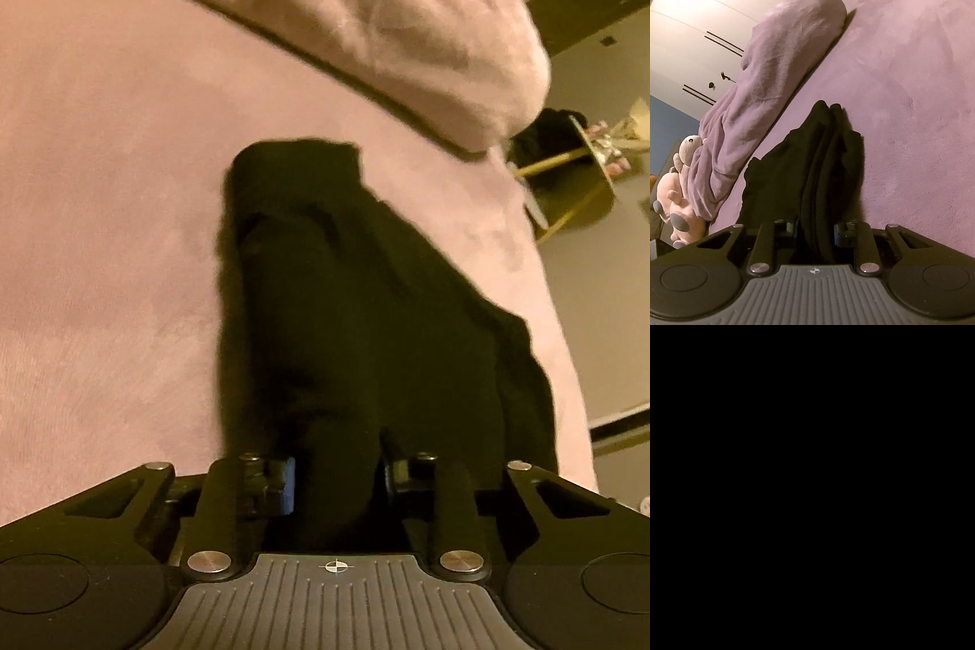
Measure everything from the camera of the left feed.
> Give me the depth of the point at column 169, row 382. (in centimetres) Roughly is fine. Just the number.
14
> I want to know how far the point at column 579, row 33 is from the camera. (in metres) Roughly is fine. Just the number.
2.12
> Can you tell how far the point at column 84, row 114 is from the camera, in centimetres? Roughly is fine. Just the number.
16
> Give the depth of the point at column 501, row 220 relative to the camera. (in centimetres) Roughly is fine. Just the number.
48
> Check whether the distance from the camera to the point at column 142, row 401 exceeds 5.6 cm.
yes
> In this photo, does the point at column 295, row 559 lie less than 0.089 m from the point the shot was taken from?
yes
